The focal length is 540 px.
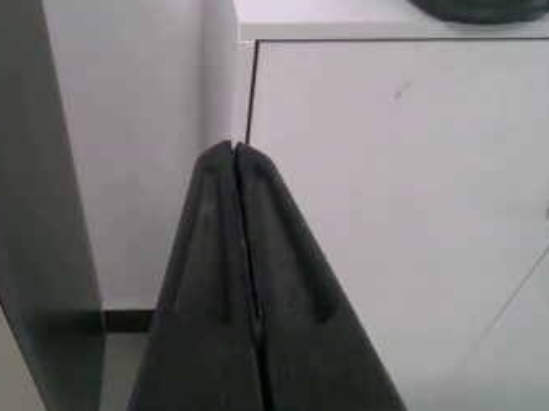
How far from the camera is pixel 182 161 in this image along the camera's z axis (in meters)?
0.76

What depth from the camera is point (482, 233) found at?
486 millimetres

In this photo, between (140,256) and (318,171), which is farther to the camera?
(140,256)

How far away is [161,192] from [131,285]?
0.24 metres

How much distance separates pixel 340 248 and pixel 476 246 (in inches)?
4.76

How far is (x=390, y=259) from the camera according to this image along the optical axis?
19.53 inches

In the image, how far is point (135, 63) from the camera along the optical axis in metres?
0.63

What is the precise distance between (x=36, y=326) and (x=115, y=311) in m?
0.43

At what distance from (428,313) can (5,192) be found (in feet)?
1.40

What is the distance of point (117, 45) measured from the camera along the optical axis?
610 mm

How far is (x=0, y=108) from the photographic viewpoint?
16.53 inches

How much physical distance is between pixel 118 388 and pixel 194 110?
0.49 metres

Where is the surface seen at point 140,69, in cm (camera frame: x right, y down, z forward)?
(-16.7, -16.8, 64.0)

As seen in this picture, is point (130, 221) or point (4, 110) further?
point (130, 221)

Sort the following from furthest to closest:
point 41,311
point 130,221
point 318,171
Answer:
point 130,221
point 41,311
point 318,171

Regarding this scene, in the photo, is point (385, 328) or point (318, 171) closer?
point (318, 171)

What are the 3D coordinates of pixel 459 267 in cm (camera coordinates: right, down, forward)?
(16.5, 5.6, 52.1)

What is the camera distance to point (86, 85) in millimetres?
644

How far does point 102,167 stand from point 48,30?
225 millimetres

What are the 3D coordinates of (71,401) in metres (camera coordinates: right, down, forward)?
(-0.267, 0.259, 0.678)

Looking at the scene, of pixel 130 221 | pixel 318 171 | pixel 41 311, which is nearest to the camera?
pixel 318 171

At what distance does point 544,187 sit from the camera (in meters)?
0.45

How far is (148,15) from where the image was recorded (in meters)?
0.59
